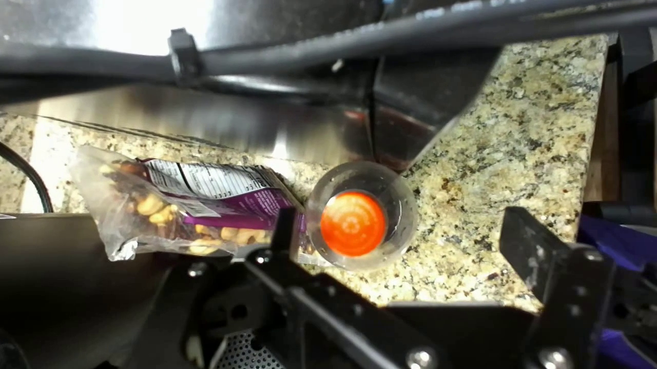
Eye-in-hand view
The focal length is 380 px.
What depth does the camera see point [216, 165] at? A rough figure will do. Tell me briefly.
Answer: Point [216, 165] sits about 34 centimeters away.
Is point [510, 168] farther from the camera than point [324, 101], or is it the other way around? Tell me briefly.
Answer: Point [510, 168], by depth.
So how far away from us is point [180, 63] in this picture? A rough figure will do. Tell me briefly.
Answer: Point [180, 63] sits about 9 centimeters away.
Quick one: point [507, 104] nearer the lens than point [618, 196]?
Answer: Yes
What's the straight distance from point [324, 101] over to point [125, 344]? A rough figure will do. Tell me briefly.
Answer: roughly 18 centimeters
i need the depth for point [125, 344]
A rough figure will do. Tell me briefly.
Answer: 21 centimeters, roughly.
